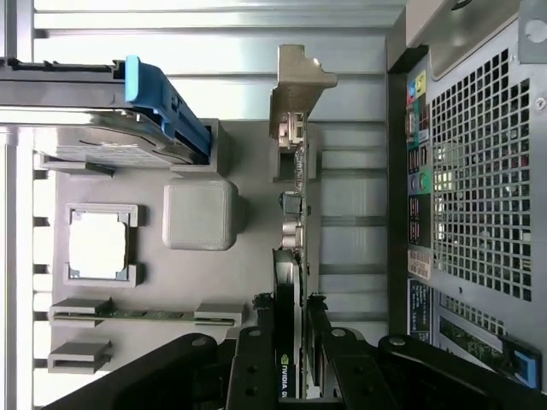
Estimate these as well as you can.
hey which is further back, the surface at (221,67) or the surface at (287,326)
The surface at (221,67).
Given 0.5 metres, is the surface at (215,316) nearer the camera than that? (yes/no)
Yes.
Tell me how far it is between the surface at (287,326) and the surface at (26,315). Measure in meters.
0.262 metres.
Could you estimate how far the surface at (462,273) is from the camera (meters)?
0.188 metres.
distance camera the surface at (26,315)
Measure in meters.
0.283 metres.
distance from camera to the surface at (96,88) (meters)?
0.125 metres.
